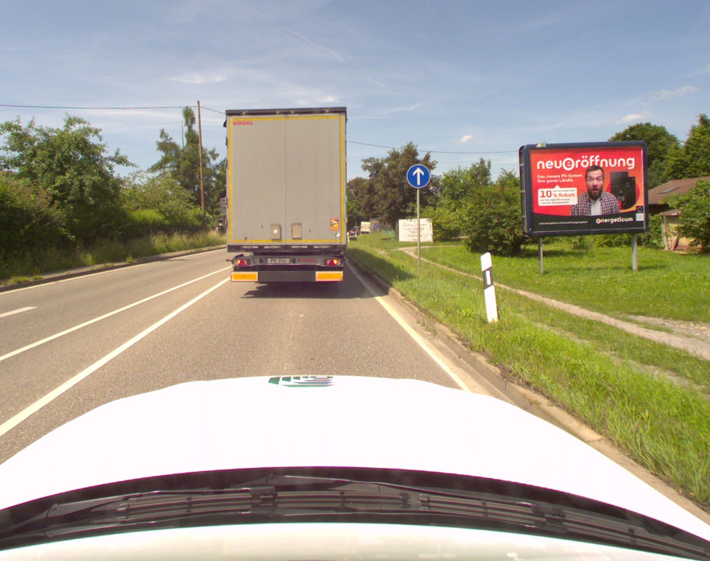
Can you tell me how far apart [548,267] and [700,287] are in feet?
14.8

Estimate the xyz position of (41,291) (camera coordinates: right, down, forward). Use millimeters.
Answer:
(-7599, 328, 8727)

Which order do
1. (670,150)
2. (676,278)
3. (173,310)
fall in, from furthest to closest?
(670,150)
(676,278)
(173,310)

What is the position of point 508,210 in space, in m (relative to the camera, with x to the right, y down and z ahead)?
(6.52, -3.11, 18.36)

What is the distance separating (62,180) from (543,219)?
17095 mm

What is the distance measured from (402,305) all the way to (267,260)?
2927mm

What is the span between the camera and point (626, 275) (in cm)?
1283

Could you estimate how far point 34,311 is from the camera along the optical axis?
6.70 meters

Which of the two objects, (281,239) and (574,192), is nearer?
(281,239)

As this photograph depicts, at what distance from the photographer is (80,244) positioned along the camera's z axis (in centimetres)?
1503

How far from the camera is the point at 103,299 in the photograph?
8054mm

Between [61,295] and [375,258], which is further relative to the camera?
[375,258]

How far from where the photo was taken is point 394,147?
37066mm

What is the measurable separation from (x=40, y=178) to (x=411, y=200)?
92.8 ft

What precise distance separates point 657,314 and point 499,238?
1064cm

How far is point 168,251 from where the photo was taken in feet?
69.9

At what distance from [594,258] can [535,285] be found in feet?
26.3

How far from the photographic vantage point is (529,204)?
42.8 feet

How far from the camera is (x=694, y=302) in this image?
960 cm

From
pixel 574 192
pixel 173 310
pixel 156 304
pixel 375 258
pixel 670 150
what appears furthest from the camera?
pixel 670 150

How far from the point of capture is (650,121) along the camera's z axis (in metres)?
50.9

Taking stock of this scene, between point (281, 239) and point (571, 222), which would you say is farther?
point (571, 222)

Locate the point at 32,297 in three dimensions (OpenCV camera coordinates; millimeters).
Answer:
(-7236, 418, 8054)
